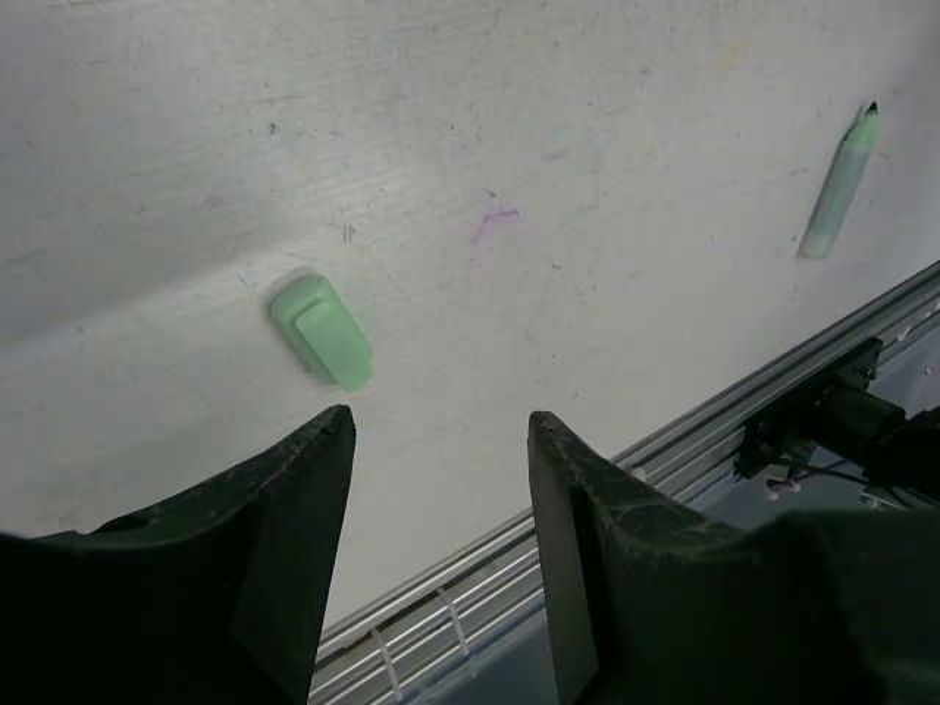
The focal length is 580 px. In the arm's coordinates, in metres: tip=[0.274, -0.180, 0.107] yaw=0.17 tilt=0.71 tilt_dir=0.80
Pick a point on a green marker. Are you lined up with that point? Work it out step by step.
Green marker: pixel (854, 154)
Spot straight below the gripper: (322, 322)
Gap right in the picture ≈ 0.366 m
Gap up in the picture ≈ 0.026 m
Picture right, in the arm's axes = (cos(yaw), sin(yaw)) = (cos(0.17), sin(0.17)) = (0.986, 0.169)
Picture up, in the arm's axes = (-sin(yaw), cos(yaw)) = (-0.169, 0.986)
Move = gap right · picture right + gap up · picture up = 0.366 · (0.986, 0.169) + 0.026 · (-0.169, 0.986) = (0.356, 0.087) m
Target = tip + move = (0.274, -0.180) + (0.356, 0.087) = (0.630, -0.093) m
Length of the move = √(0.356² + 0.087²) = 0.366 m
Lined up (within 0.02 m)? 0.366 ≥ 0.02, so no
